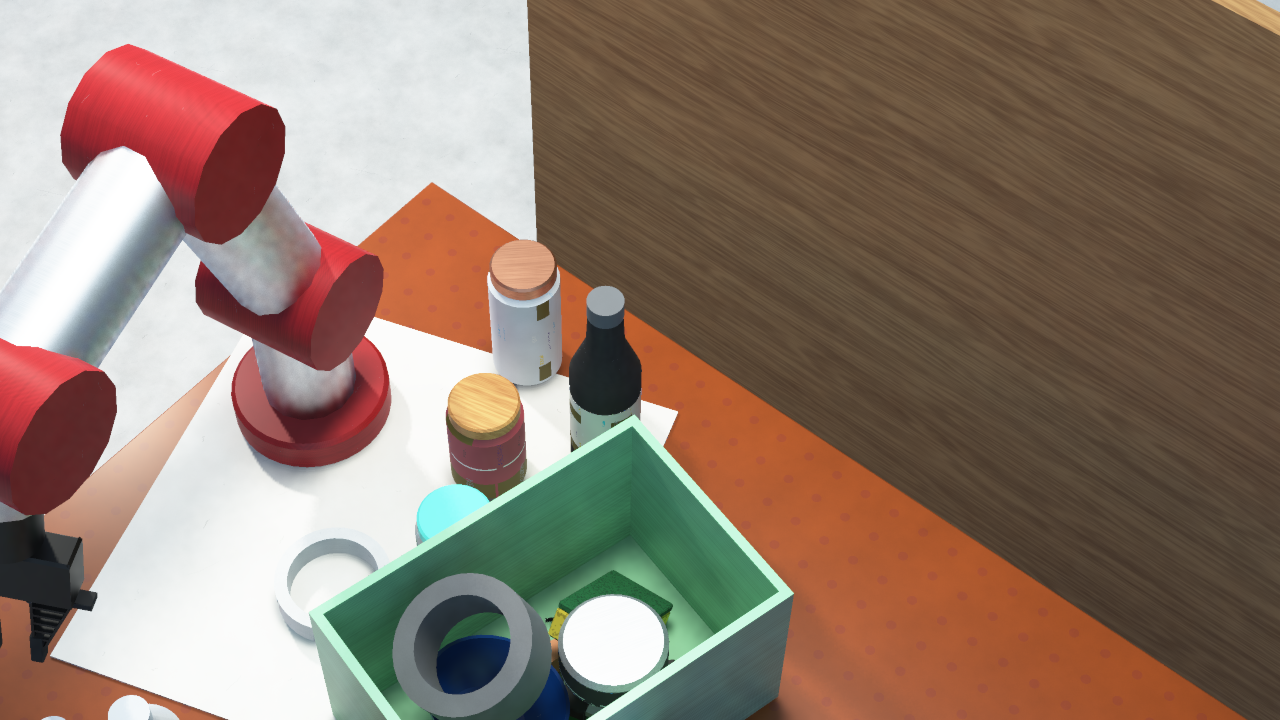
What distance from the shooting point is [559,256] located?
225.6 cm

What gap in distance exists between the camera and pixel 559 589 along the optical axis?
5.643 feet

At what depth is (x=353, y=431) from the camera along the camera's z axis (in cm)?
177.3

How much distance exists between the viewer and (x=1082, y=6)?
1498 mm

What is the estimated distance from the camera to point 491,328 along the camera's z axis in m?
1.806

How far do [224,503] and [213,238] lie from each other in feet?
1.334

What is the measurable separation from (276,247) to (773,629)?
47.5 centimetres

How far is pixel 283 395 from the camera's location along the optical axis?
1.753m

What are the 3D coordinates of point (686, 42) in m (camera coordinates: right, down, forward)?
(0.042, -0.286, 1.845)

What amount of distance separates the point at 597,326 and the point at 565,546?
196mm

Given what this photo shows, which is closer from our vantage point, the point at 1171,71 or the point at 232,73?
the point at 1171,71

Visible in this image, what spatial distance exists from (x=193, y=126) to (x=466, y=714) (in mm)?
466

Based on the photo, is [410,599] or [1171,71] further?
[410,599]

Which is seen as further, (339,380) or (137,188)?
(339,380)

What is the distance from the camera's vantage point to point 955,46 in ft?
5.299

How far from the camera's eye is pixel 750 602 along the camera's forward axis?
1.592 metres

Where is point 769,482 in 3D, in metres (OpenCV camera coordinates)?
(0.113, 0.107, 1.792)
